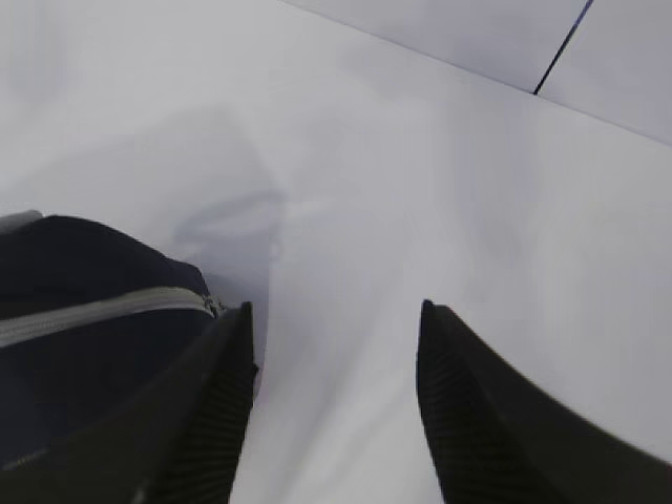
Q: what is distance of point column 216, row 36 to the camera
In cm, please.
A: 54.1 centimeters
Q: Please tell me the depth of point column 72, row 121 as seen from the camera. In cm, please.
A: 51.4 centimeters
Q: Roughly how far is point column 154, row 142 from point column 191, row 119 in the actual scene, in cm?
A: 4.2 centimeters
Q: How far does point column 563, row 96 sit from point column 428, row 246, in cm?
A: 18.9 centimeters
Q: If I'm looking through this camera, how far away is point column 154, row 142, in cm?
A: 50.4 centimeters
